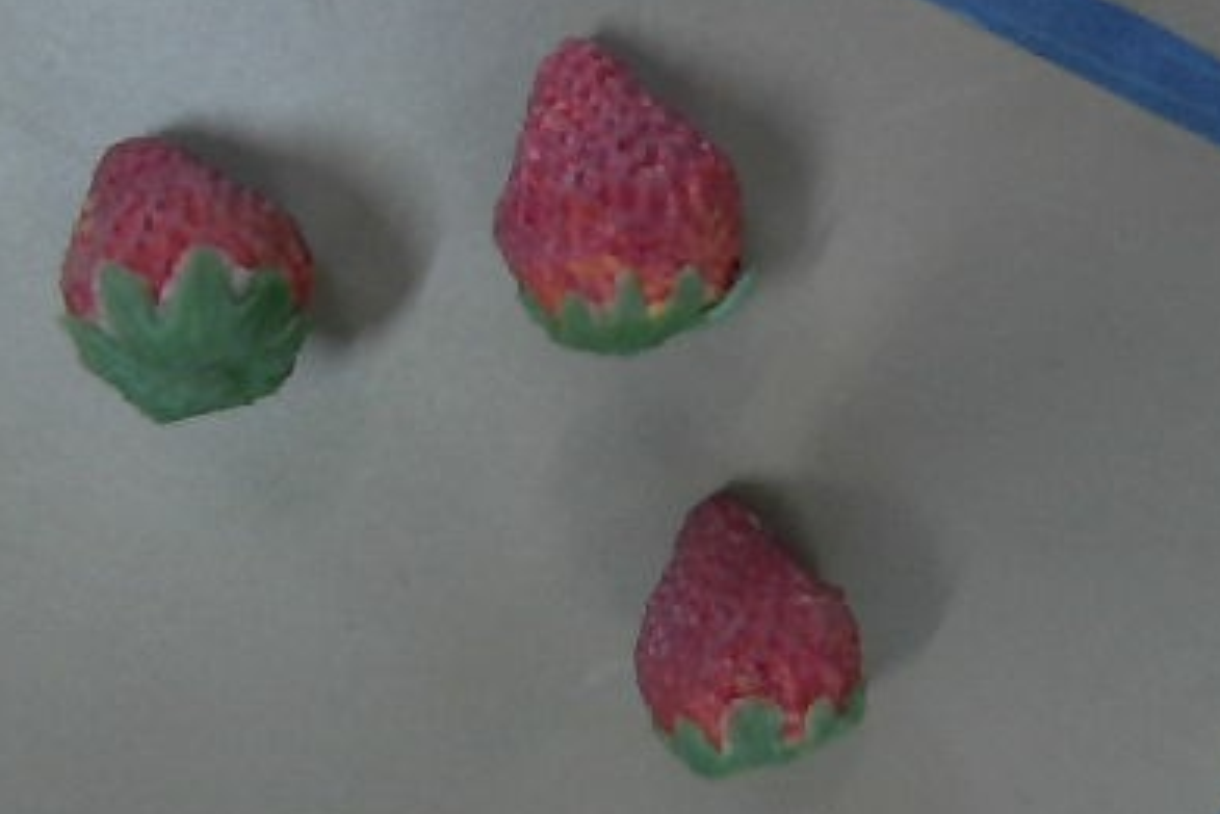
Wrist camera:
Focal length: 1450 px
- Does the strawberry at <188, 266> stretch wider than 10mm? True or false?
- true
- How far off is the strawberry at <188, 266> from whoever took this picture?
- approximately 176mm
